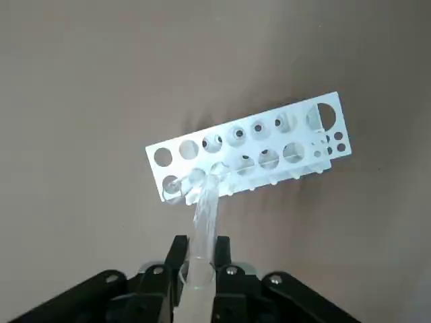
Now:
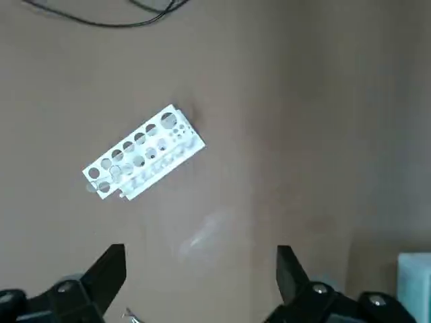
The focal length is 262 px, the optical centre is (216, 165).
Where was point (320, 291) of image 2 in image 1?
on the gripper
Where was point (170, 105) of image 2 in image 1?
[335, 94]
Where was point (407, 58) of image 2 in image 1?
out of view
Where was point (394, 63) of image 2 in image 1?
out of view
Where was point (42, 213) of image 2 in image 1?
[60, 175]
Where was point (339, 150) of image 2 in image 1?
out of view
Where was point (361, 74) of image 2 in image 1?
out of view
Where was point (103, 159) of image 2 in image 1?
[186, 142]
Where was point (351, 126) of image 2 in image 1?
out of view
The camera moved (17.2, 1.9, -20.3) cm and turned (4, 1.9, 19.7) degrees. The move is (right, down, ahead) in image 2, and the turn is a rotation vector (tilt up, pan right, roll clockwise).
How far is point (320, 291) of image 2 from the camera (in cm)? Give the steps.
Same point in image 1: it moves with the camera, so can't triangulate
Depth ≈ 9.3 cm
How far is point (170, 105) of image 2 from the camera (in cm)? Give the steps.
Same point in image 1: (335, 94)
Lens distortion: small
Without the rotation = (335, 94) rotated by (-4, -1.9, -19.7) degrees = (296, 81)
Disparity in x = 296 - 170 = 126 px
Pixels from centre = 296 - 216 = 80 px
Depth = (focal length × move right - pixels from centre × move ahead) / disparity = (262 × 17.2 - 80 × (-20.3)) / 126 = (4506.4 - (-1624)) / 126 = 6130.4 / 126 = 48.7 cm
